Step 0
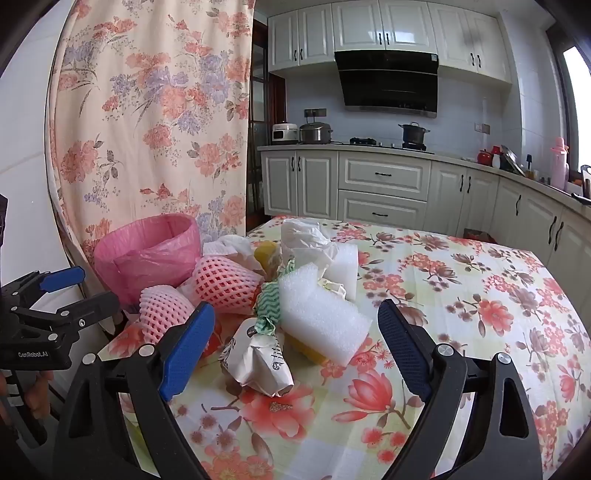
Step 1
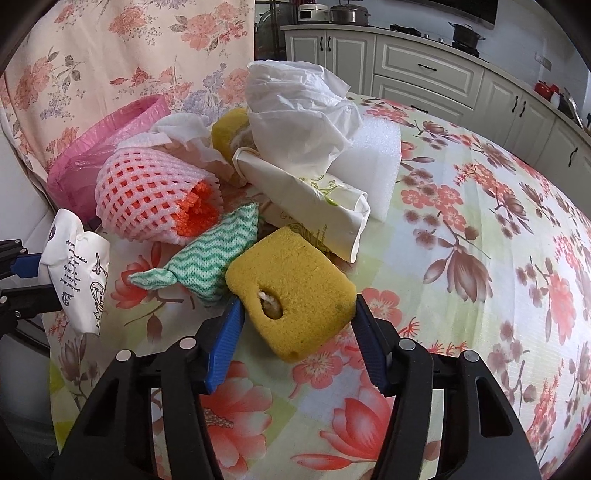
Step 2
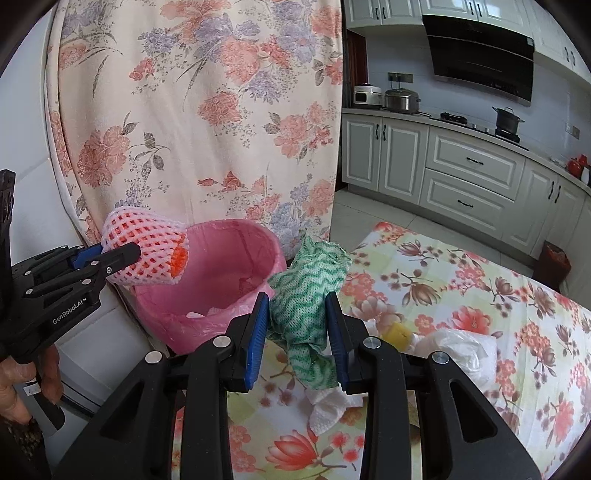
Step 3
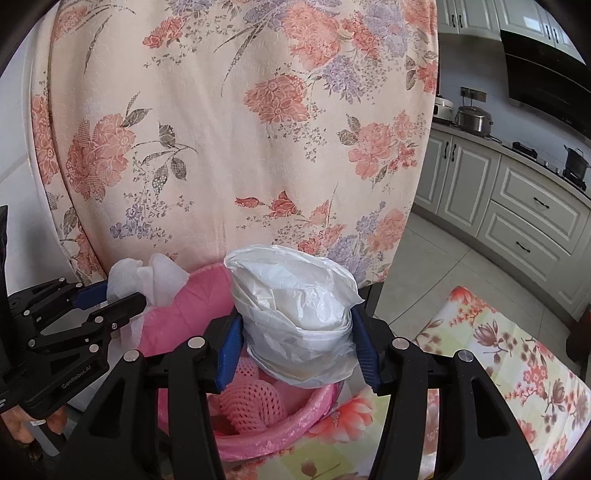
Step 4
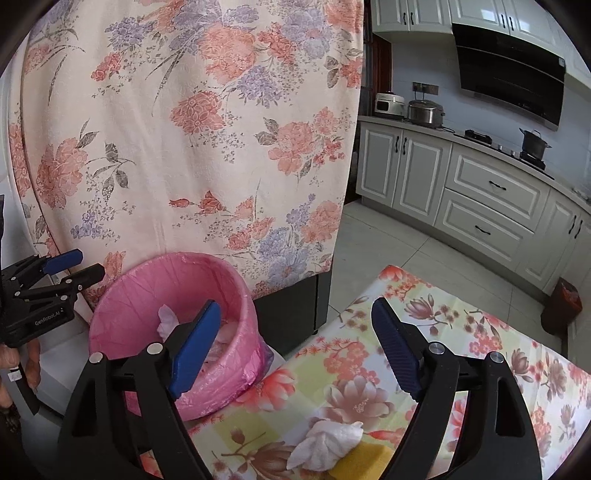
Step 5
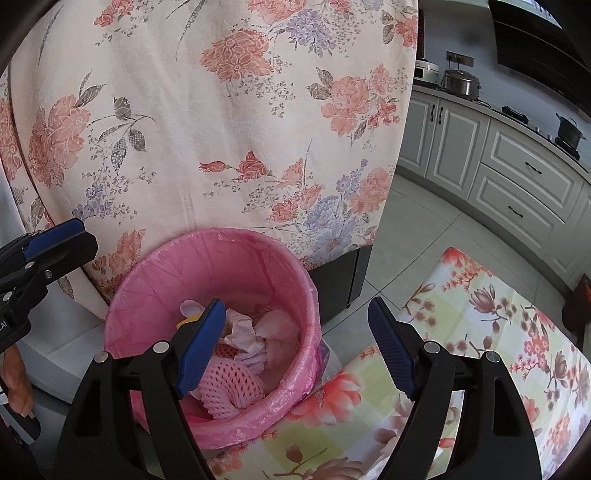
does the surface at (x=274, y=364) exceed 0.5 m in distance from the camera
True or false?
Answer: False
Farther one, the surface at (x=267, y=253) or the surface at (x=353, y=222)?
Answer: surface at (x=353, y=222)
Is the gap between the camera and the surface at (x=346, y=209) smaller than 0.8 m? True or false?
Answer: True
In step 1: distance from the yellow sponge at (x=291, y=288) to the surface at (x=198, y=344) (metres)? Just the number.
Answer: 0.055
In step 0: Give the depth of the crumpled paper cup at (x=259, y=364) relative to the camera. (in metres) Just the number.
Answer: 0.190
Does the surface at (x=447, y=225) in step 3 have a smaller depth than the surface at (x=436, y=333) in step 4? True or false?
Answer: False
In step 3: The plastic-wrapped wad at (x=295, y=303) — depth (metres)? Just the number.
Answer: 0.095
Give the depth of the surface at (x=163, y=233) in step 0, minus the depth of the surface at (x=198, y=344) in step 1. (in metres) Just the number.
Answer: 0.433
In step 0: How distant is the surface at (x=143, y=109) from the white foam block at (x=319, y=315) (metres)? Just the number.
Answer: 0.633
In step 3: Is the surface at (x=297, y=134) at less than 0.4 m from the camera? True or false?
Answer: True
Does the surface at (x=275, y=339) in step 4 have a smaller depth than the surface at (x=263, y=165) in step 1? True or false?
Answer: False
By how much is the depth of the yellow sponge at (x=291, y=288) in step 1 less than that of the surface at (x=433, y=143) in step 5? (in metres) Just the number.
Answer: 1.176
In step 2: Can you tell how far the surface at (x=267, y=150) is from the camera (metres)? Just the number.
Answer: 0.483
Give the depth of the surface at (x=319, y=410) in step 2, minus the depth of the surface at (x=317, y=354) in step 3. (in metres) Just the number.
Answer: 0.102
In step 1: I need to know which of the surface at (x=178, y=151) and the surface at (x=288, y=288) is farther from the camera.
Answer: surface at (x=178, y=151)
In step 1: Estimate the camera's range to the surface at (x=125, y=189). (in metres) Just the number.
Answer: 0.116
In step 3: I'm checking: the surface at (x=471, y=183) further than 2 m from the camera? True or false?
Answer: False
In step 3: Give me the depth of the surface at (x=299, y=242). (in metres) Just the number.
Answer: 0.385
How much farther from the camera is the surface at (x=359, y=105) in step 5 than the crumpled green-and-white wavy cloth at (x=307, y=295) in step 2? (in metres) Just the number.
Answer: 0.219
